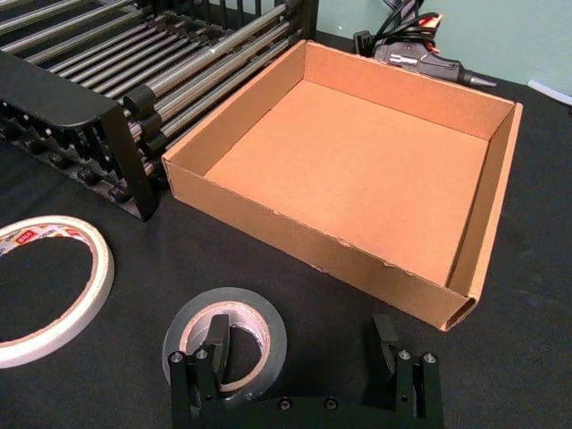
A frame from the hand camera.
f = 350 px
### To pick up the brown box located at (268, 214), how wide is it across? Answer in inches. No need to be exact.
Close to 8in.

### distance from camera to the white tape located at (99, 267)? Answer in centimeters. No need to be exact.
I'd estimate 21cm.

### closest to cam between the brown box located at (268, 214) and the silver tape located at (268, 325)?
The silver tape is in front.

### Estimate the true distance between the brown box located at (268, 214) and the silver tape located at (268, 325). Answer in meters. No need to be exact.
I get 0.06m.

